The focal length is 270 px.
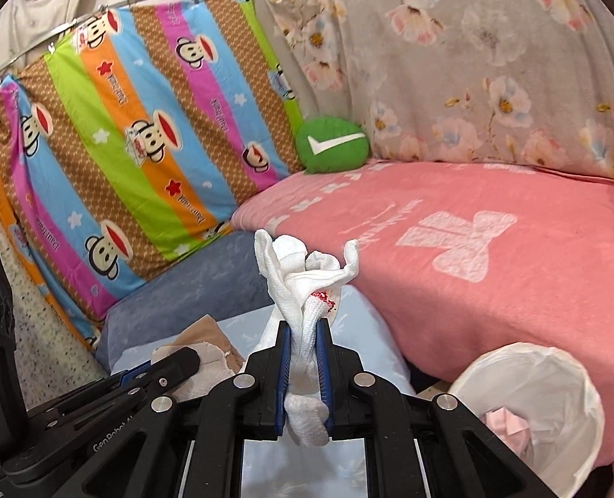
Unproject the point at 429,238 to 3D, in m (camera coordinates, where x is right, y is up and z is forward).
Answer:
(0.263, 0.026, 0.530)

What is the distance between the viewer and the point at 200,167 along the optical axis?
3.214 ft

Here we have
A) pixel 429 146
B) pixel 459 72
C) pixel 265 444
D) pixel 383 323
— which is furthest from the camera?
pixel 429 146

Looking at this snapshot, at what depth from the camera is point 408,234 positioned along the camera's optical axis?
56.6cm

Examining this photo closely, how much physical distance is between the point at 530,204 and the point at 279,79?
1.16 meters

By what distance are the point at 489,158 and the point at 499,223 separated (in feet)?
1.55

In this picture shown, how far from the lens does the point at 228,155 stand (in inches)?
41.22

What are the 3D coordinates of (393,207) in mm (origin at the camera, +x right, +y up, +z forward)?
(242, 117, 716)

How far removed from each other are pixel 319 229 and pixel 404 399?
67.5cm

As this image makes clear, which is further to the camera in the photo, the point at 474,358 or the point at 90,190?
the point at 90,190

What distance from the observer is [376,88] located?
95.2cm

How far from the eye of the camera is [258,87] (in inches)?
41.53

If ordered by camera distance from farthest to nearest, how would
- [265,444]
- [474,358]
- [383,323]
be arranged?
[383,323] → [474,358] → [265,444]

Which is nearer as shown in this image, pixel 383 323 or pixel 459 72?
pixel 383 323

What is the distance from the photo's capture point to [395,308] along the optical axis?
0.51 m

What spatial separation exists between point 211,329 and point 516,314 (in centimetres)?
40.1

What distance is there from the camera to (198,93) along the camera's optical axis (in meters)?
0.88

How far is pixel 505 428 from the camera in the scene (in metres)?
0.28

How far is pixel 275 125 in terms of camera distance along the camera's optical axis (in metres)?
1.17

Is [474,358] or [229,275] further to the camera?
[229,275]

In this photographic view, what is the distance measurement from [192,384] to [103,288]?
3.247 feet

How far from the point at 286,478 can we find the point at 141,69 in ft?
4.05

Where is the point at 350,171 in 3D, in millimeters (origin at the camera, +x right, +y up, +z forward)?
(205, 370, 1223)
